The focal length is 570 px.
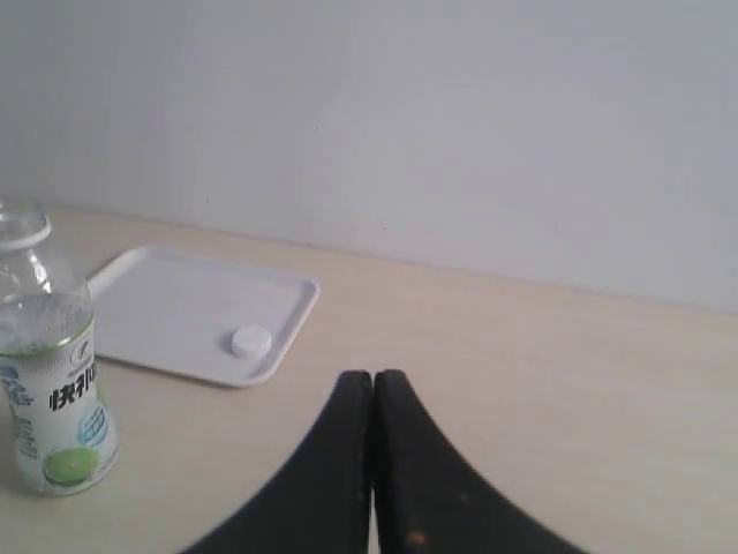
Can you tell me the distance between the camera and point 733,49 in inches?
22.03

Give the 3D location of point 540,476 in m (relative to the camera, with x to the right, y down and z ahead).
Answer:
(0.147, 0.190, 0.489)

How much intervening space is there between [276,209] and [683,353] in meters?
0.526

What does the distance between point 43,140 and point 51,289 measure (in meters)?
0.517

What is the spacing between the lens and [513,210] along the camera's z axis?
0.702 m

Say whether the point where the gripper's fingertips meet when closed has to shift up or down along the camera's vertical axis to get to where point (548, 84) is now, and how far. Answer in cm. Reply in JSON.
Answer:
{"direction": "up", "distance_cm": 21.5}

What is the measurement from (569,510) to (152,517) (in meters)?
0.325

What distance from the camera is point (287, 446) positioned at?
498 mm

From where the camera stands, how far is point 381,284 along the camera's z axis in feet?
2.380

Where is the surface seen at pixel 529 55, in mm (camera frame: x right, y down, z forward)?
(171, -208, 603)

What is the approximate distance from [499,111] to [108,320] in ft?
1.605

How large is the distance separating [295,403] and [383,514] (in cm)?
46.5

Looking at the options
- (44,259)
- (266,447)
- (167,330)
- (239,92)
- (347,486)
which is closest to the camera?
(347,486)

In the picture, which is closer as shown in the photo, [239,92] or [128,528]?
[128,528]

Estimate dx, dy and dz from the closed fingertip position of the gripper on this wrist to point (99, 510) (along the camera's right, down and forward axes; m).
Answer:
(-0.204, 0.161, 0.314)

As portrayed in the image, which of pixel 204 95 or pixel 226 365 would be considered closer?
pixel 226 365

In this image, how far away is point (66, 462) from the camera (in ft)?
1.407

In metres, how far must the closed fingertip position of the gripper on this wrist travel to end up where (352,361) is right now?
0.483

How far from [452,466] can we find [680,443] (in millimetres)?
549

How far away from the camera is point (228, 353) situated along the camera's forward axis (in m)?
0.591

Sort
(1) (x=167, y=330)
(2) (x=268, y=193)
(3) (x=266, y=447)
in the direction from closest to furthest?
(3) (x=266, y=447) → (1) (x=167, y=330) → (2) (x=268, y=193)

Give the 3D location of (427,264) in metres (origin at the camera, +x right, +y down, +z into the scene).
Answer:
(0.081, 0.015, 0.769)

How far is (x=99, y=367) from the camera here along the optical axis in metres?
0.562

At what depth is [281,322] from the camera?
64.1 centimetres

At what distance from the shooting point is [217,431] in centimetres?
50.6

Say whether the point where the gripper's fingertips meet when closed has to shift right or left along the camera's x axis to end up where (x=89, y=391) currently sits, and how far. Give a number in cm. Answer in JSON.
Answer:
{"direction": "left", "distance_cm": 20.8}

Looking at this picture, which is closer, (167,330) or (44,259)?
(44,259)
